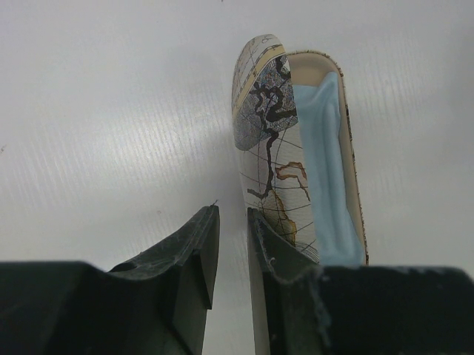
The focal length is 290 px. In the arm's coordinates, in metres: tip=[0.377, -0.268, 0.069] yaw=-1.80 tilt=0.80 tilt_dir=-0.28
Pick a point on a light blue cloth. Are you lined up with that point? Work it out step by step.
Light blue cloth: at (316, 151)
Spot straight below the gripper: (232, 197)
Offset right in the image ≈ 0.051 m
Offset up in the image ≈ 0.031 m
Image right, in the arm's axes = (cos(yaw), sin(yaw)) = (cos(-1.80), sin(-1.80)) = (-0.227, -0.974)
Image up, in the arm's axes = (-sin(yaw), cos(yaw)) = (0.974, -0.227)
Move = offset right × image right + offset up × image up = 0.051 × (-0.227, -0.974) + 0.031 × (0.974, -0.227) = (0.019, -0.057) m
Target = tip + move = (0.377, -0.268) + (0.019, -0.057) = (0.396, -0.325) m
Length of the move = √(0.019² + (-0.057)²) = 0.060 m
Lined up (within 0.02 m)? 0.060 ≥ 0.02, so no
